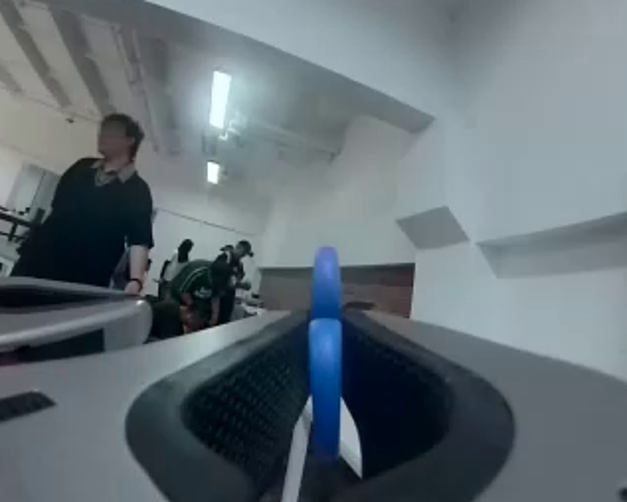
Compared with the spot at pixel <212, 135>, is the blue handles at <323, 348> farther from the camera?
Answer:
No.
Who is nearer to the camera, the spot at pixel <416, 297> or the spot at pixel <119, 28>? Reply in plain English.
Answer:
Of the spot at pixel <416, 297> and the spot at pixel <119, 28>, nearest the camera position is the spot at pixel <416, 297>.
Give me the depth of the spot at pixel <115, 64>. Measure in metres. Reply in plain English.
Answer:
The distance between the lens and the spot at pixel <115, 64> is 3.31 m.
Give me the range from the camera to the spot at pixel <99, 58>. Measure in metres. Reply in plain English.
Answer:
The image puts the spot at pixel <99, 58> at a depth of 3.21 m.
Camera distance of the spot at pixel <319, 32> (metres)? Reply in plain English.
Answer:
The depth of the spot at pixel <319, 32> is 1.16 m.
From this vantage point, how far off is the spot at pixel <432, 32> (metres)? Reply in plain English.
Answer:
In camera coordinates, the spot at pixel <432, 32> has a depth of 1.44 m.
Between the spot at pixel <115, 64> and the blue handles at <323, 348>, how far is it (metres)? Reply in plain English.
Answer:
Measured point to point, the blue handles at <323, 348> and the spot at pixel <115, 64> are 5.02 m apart.
